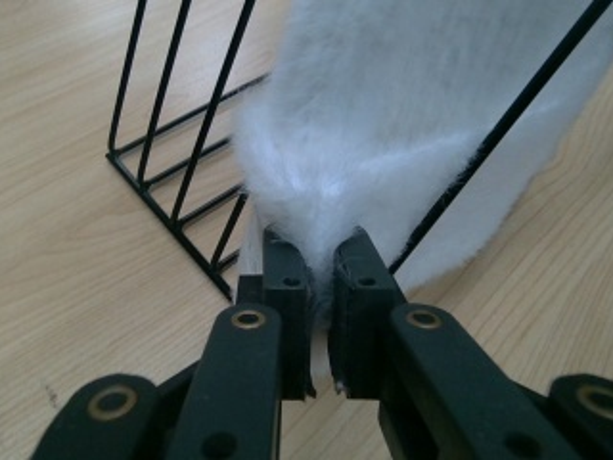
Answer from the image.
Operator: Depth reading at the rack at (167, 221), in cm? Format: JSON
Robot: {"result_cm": 20}
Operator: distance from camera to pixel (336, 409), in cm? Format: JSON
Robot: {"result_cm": 17}
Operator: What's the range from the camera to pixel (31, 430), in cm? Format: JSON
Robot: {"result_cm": 15}
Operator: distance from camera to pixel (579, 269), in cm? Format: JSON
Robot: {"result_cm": 22}
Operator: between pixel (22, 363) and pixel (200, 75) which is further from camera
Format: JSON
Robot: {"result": "pixel (200, 75)"}
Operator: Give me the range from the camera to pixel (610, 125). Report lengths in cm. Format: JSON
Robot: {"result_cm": 29}
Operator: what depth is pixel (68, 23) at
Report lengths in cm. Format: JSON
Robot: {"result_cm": 29}
